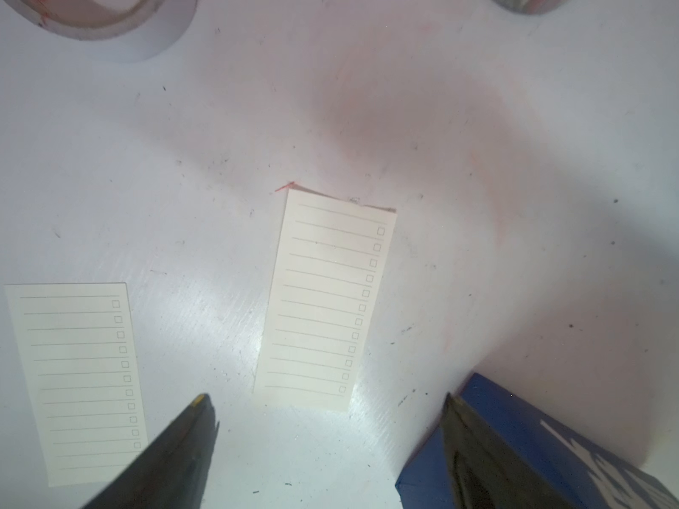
Operator: Depth check: which is nearer the camera, the point at 134,90 or the table seen at 489,132?
Robot: The point at 134,90
Operator: Depth check: which is nearer the camera, the point at 375,209 or the point at 636,407?
Robot: The point at 375,209
Operator: Depth check: which is nearer the camera, the point at 84,66 or the point at 578,260?
Robot: The point at 84,66
Operator: Guess how far the point at 228,414 is from the lens.
Robot: 201 mm
Operator: Camera-to-point at 627,113 range?
Robot: 195 mm
Operator: If you measured straight from the table seen at 489,132 to the point at 627,113 with a ruler, what would you get?
Robot: 96 mm
Operator: Calculate the distance from the point at 84,66 to the point at 134,90.
Robot: 26 mm
Operator: I'd like to know the distance between the point at 578,260 and the point at 636,407.
Robot: 143 mm
